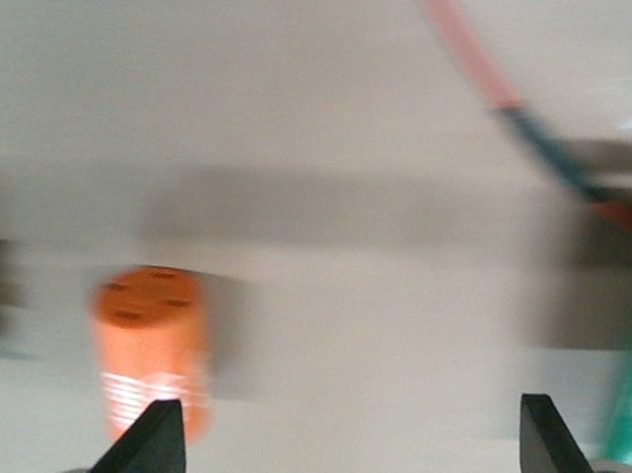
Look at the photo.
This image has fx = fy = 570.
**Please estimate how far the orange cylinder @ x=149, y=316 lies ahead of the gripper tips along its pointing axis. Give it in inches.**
The orange cylinder @ x=149, y=316: 3.2 inches.

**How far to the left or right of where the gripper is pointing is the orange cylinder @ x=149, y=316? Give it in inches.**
3.7 inches left, more or less.

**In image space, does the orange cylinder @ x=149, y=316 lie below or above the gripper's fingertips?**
The orange cylinder @ x=149, y=316 appears above the gripper's fingertips in the shot.

